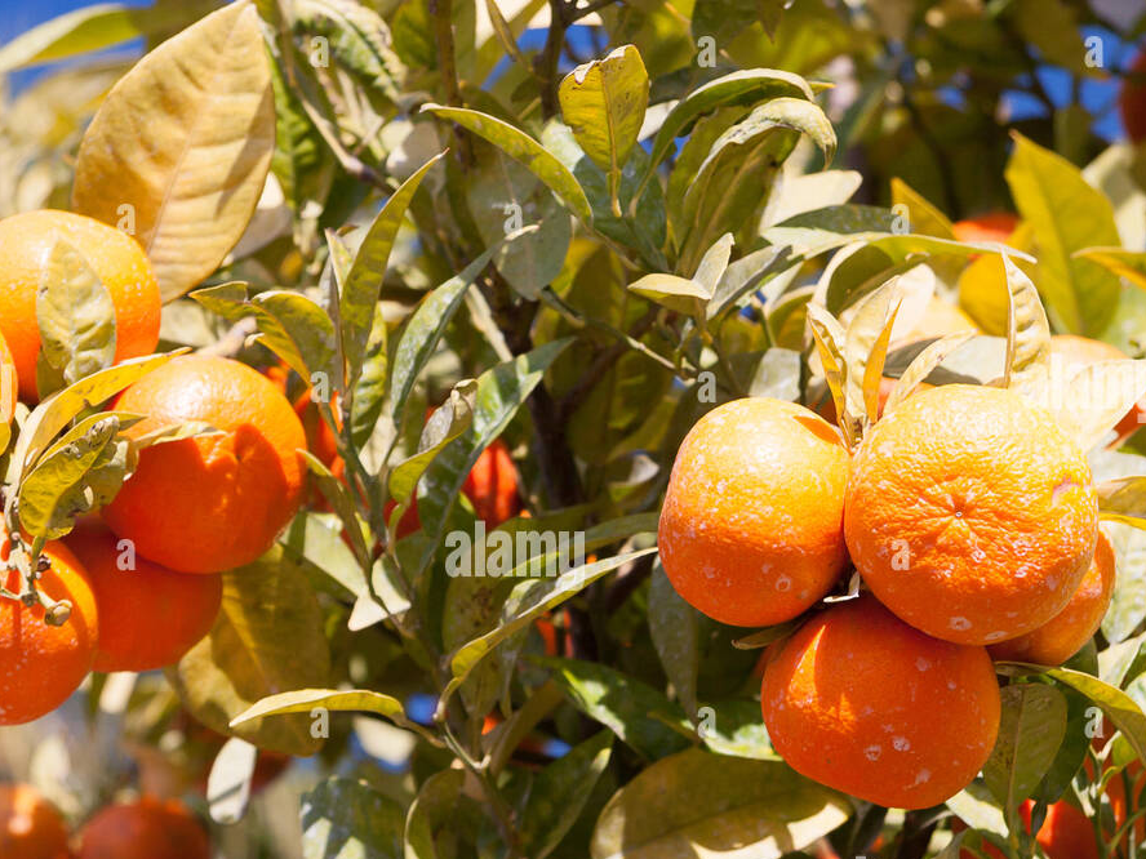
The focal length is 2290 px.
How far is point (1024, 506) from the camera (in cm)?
58.2
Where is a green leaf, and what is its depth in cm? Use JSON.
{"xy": [373, 275], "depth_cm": 66.7}
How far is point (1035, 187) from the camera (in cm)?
84.6
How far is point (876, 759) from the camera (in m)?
0.599
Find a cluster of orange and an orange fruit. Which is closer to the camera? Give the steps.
Cluster of orange: at (89, 568), depth ≈ 68.2 cm
Orange fruit: at (969, 513), depth ≈ 57.9 cm
Comparison: 57.9 < 68.2
Closer to the camera: orange fruit
